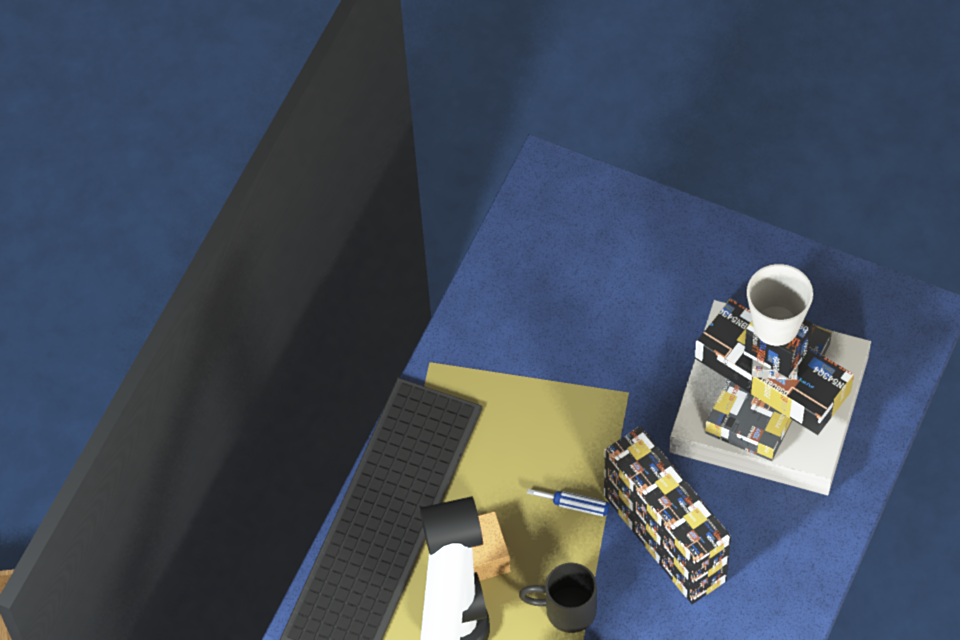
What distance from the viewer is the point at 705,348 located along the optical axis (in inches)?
165.11

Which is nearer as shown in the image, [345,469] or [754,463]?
[754,463]

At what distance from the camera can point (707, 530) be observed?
4.050 m

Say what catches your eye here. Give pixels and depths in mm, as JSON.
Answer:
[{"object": "cup", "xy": [778, 302], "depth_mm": 4094}, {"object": "screwdriver", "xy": [575, 502], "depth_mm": 4221}]

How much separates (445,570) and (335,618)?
40.3 centimetres

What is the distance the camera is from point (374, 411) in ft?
16.783

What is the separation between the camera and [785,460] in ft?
13.799

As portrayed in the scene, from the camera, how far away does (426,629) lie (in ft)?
12.475

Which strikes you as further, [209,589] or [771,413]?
[209,589]

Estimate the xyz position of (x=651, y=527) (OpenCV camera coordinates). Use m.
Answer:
(0.233, 0.282, 4.125)

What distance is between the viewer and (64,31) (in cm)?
562.6

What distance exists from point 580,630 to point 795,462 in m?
0.381

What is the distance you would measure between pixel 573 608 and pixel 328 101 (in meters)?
0.791

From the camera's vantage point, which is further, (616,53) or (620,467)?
(616,53)

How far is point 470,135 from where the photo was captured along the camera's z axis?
5.490 meters

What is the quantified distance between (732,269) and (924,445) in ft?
2.934

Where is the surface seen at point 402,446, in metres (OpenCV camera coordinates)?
(-0.109, 0.178, 4.275)

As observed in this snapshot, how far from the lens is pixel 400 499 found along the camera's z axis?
4239 millimetres
